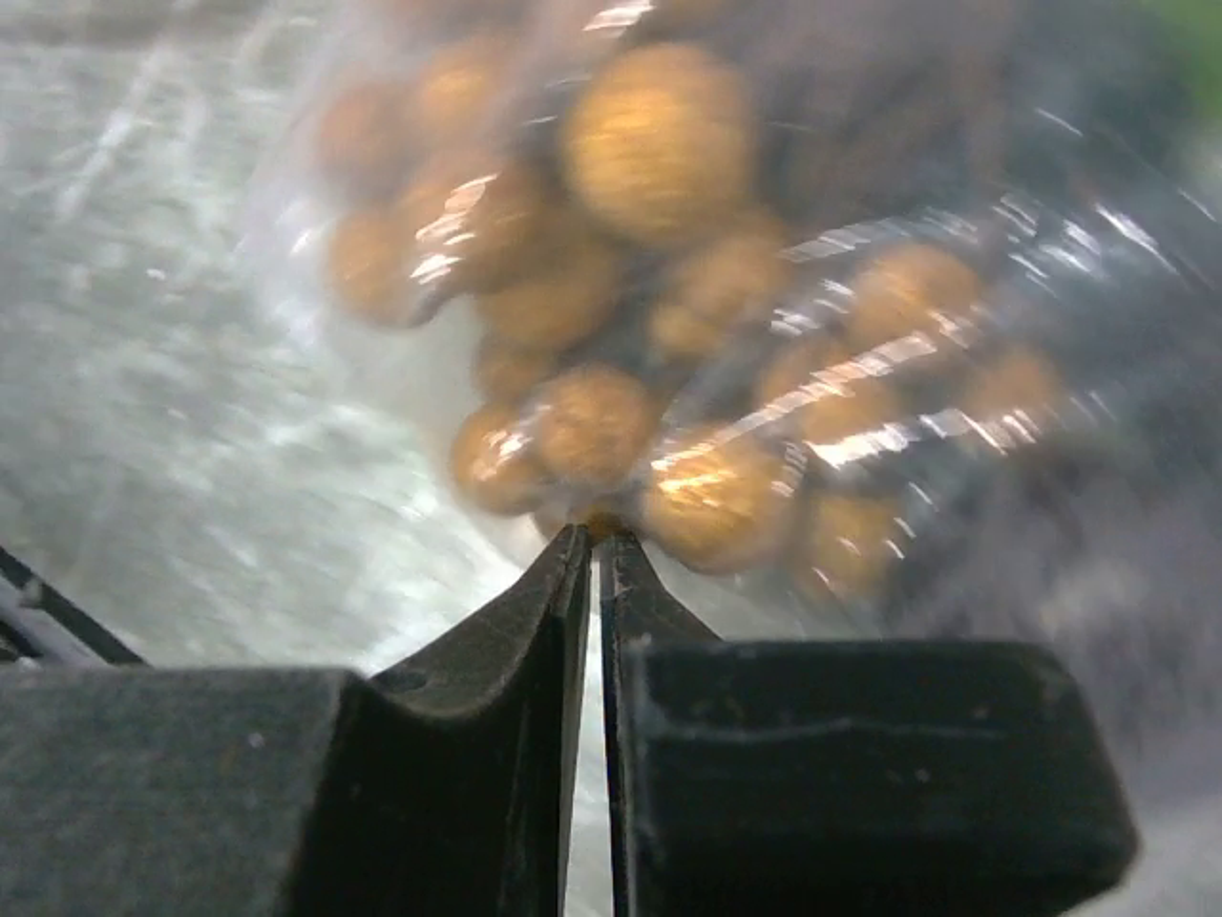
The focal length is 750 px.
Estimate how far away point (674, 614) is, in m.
0.10
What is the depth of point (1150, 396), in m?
0.13
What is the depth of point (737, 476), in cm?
13.4
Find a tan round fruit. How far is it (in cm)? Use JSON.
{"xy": [659, 134], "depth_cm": 14.0}
